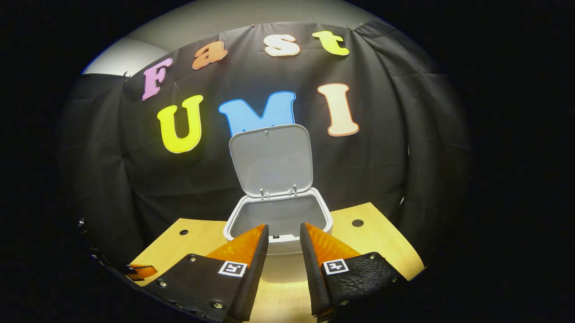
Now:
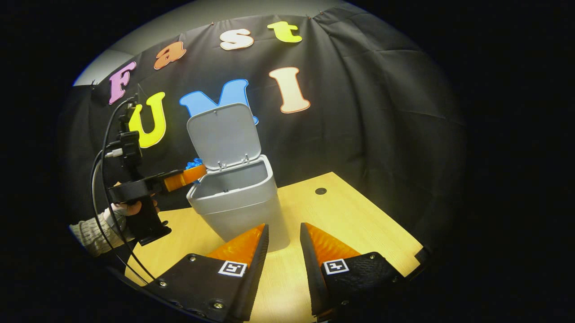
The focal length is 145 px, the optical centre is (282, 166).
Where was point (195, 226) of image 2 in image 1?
[217, 242]
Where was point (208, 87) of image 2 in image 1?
[251, 96]
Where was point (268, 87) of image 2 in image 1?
[316, 104]
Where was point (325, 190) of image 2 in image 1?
[362, 222]
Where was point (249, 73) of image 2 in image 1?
[296, 85]
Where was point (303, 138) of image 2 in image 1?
[348, 164]
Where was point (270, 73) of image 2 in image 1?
[319, 88]
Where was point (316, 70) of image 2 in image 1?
[367, 90]
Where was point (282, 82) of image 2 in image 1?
[331, 100]
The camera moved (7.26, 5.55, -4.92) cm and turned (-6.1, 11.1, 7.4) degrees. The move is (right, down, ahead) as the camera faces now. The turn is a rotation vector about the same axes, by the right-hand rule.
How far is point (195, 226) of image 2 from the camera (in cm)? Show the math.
In image 1: (217, 242)
Lens distortion: too large to triangulate
Depth by eye ≈ 50.2 cm
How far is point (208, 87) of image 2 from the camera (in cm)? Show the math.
In image 1: (251, 96)
Lens distortion: too large to triangulate
Depth by eye ≈ 53.6 cm
